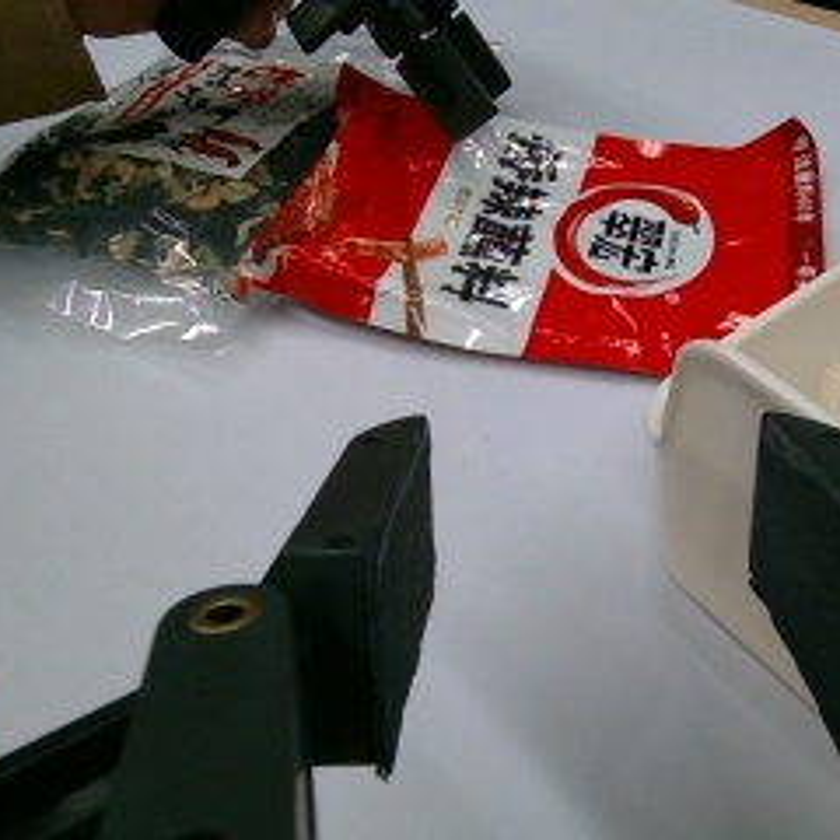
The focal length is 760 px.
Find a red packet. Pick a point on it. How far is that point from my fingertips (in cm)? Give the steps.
Where the fingertips would meet: pixel (591, 465), depth ≈ 11.2 cm
Red packet: pixel (544, 243), depth ≈ 30.4 cm
Forward = object depth − fingertip depth = 30.4 − 11.2 = 19.2 cm
Right of the fingertips ≈ -0.4 cm
Down from the fingertips ≈ -7.7 cm
Total distance = √(forward² + right² + down²) = √(19.2² + (-0.4)² + (-7.7)²) = 20.7 cm
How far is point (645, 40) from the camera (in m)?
0.448
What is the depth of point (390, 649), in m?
0.076
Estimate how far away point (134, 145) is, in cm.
33.7
